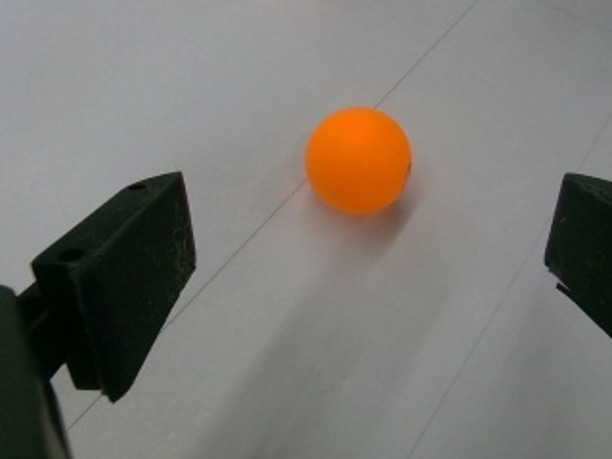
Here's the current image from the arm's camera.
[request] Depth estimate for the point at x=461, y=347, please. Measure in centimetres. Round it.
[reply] 14
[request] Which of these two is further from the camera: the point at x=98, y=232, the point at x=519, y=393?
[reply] point at x=519, y=393
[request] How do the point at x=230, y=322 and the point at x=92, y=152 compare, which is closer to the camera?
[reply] point at x=230, y=322
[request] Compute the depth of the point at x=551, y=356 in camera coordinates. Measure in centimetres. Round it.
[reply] 14
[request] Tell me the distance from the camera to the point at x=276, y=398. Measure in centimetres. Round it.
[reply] 14
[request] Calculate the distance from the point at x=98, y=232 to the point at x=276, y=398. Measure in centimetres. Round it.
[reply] 9
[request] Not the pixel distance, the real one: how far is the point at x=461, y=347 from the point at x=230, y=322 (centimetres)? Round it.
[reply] 8
